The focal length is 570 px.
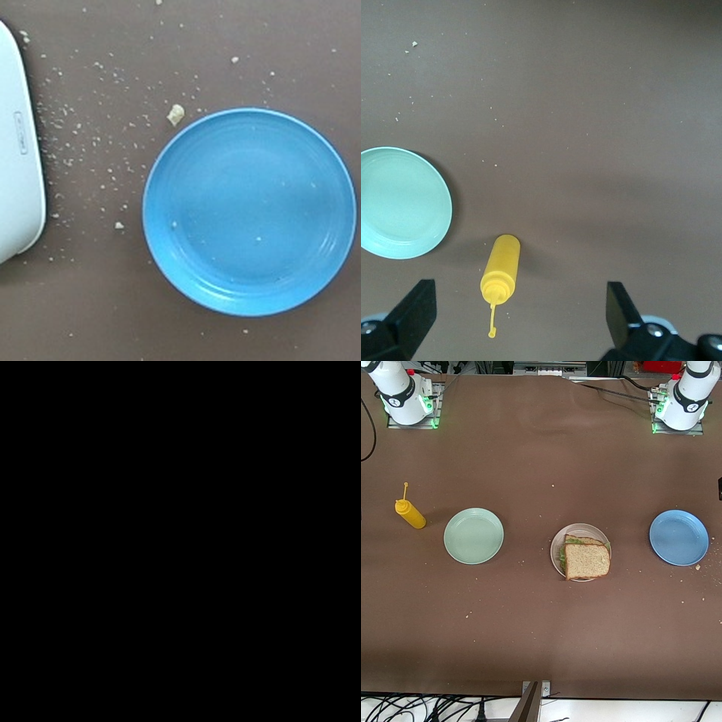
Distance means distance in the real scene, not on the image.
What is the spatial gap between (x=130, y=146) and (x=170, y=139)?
0.038 meters

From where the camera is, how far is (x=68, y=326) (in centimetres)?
59.8

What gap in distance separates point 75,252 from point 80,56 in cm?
18.8

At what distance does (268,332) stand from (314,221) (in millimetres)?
125

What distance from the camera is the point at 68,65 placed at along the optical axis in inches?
21.65

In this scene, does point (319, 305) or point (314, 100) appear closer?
point (314, 100)

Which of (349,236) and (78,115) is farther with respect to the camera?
(78,115)

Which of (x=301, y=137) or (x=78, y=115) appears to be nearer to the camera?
(x=301, y=137)

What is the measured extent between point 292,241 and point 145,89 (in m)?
0.200

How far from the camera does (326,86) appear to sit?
518mm

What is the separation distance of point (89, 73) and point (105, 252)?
0.173 meters

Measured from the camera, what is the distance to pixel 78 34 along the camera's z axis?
543 mm

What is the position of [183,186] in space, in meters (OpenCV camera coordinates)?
(0.004, 0.005, 0.545)

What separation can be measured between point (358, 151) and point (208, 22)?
0.184 m

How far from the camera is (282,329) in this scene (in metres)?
0.567

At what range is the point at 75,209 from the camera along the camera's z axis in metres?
0.575

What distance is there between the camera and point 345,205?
1.694 feet

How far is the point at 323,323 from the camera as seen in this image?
1.834 ft

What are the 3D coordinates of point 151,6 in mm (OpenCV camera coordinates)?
(-26, -159, 529)

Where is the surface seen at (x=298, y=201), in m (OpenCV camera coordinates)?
(0.112, 0.020, 0.533)

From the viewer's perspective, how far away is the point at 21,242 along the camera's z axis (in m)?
0.531
